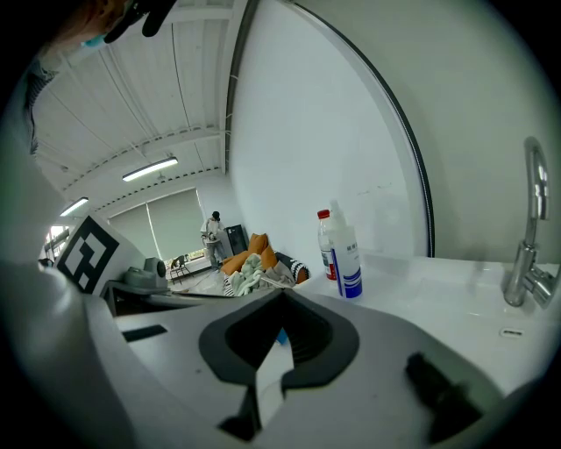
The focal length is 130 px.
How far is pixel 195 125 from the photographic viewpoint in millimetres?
1744

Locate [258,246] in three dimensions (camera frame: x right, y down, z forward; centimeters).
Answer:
(-29.9, 27.3, 156.7)

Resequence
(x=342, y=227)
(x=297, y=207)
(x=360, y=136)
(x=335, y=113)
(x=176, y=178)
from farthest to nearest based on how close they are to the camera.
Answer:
(x=176, y=178)
(x=297, y=207)
(x=335, y=113)
(x=360, y=136)
(x=342, y=227)

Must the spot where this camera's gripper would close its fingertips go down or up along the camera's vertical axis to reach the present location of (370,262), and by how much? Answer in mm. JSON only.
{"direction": "down", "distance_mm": 71}

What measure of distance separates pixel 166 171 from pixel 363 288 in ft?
14.152

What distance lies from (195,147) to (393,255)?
3.487 m

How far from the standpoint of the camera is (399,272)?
279 millimetres

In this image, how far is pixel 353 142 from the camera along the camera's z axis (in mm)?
338

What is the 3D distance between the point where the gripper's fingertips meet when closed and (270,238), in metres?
1.407

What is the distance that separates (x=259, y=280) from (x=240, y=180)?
1822mm

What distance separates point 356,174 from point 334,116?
0.214 m

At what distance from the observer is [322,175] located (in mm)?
515

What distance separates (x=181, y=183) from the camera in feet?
10.909

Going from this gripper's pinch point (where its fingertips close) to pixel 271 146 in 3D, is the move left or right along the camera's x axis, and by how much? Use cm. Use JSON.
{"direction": "left", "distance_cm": 7.4}

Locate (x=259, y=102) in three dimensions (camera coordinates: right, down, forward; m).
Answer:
(-0.185, -0.944, 0.800)

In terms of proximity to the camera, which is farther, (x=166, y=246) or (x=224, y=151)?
(x=166, y=246)

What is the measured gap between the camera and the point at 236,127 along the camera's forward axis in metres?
1.604

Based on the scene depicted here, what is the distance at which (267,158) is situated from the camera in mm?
954

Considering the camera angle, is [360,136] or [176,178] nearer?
[360,136]

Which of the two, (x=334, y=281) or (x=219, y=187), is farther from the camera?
(x=219, y=187)

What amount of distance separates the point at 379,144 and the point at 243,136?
1593 millimetres

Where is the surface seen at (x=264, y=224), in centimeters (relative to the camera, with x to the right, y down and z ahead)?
(-22.3, -0.2, 156.5)

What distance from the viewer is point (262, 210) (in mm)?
1475

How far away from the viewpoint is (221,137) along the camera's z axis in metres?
2.089

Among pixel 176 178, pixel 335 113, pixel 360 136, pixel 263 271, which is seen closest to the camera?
pixel 360 136

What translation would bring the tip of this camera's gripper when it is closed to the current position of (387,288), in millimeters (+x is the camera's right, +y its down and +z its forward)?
(267, 109, 155)

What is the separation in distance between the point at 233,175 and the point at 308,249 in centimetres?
272.1
